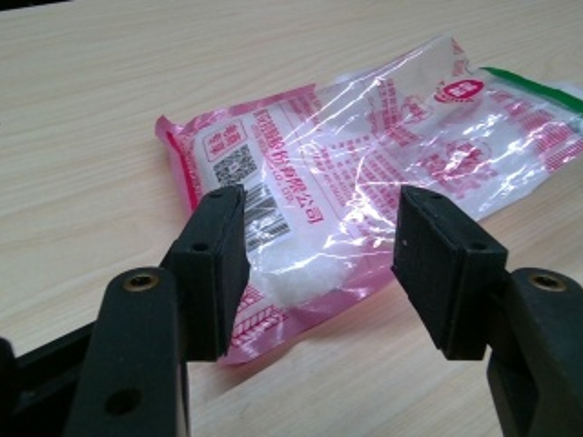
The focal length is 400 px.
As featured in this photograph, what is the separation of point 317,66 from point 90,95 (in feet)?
0.593

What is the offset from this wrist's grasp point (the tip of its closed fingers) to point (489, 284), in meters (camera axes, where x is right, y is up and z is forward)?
(0.028, -0.011, -0.034)

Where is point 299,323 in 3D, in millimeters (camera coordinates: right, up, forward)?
(4, -44, 168)

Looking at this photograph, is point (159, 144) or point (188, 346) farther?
point (159, 144)

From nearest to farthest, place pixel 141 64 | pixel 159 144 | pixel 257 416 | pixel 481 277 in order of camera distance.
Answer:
1. pixel 481 277
2. pixel 257 416
3. pixel 159 144
4. pixel 141 64

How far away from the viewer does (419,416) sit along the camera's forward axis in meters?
0.152

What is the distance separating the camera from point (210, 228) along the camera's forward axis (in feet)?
0.284

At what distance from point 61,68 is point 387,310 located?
0.318 metres

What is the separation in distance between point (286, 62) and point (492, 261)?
0.980 feet

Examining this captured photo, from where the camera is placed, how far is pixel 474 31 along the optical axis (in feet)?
1.281

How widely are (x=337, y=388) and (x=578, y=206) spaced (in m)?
0.181

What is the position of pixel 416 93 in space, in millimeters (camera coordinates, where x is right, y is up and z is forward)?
(70, 70, 220)

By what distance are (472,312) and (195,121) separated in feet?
0.706

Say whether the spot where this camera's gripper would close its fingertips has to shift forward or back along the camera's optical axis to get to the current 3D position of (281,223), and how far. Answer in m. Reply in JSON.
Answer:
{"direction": "forward", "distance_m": 0.064}

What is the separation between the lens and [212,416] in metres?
0.151

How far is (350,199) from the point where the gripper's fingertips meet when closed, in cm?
8.0

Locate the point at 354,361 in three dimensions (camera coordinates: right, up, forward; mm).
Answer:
(27, -60, 166)

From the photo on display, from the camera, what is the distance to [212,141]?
8.65 inches

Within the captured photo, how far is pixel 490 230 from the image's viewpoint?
0.704ft

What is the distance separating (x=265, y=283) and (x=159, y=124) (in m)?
0.133

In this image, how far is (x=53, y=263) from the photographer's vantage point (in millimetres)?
195

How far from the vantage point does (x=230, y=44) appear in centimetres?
35.8

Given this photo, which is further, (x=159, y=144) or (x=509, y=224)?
(x=159, y=144)

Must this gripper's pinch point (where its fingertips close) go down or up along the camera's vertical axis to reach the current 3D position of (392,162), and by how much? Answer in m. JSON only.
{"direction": "up", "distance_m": 0.030}

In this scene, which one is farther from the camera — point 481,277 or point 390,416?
point 390,416

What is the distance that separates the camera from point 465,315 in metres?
0.080

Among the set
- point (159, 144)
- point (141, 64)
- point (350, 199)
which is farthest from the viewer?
point (141, 64)
